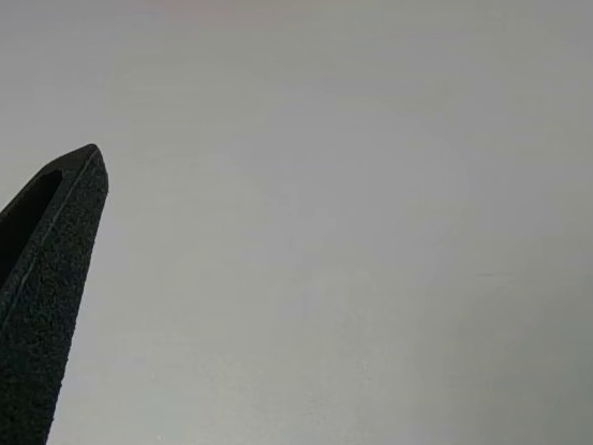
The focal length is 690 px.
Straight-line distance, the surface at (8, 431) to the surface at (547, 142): 26.1 centimeters.
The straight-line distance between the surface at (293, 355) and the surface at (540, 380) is 8.7 centimeters.
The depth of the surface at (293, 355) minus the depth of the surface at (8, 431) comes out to 17.1 centimeters.
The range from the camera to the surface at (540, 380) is 22.7 centimeters.
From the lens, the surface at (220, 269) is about 29.0 centimeters away.
